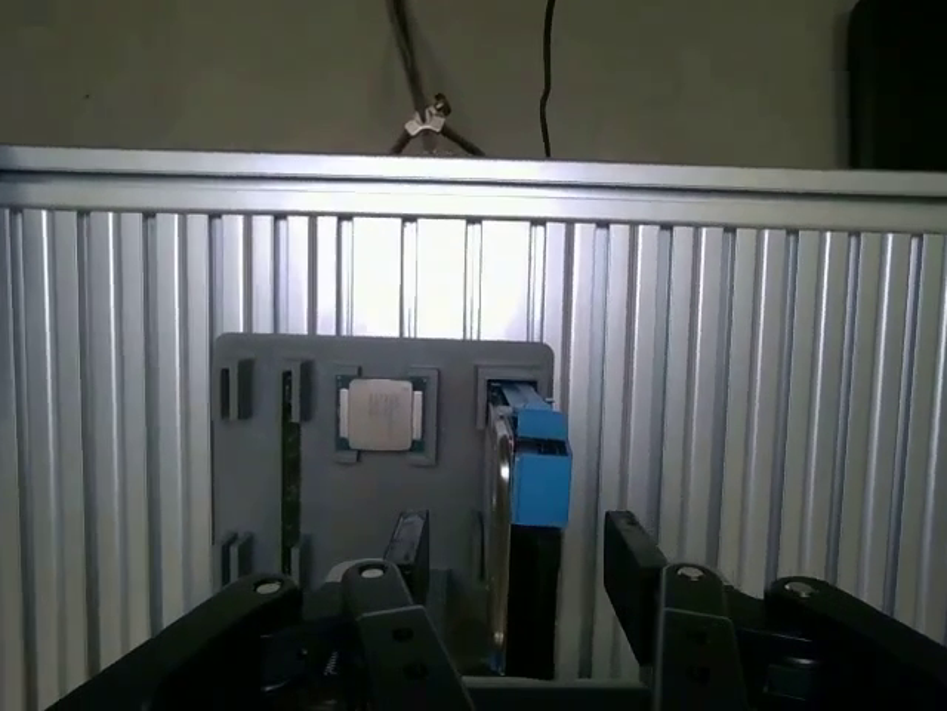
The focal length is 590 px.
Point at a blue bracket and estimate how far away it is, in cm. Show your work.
Location: (543, 455)
Opposite edges: (514, 457), (570, 451)
Span in the image = √((570 - 514)² + (457 - 451)²) = 56 px
Real span ≈ 2.1 cm
Distance from the camera = focal length · real span / span in the image = 590 · 2.1 / 56 = 22.1 cm
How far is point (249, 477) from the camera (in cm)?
36.1
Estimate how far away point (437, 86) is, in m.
1.12
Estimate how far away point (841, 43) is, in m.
1.14
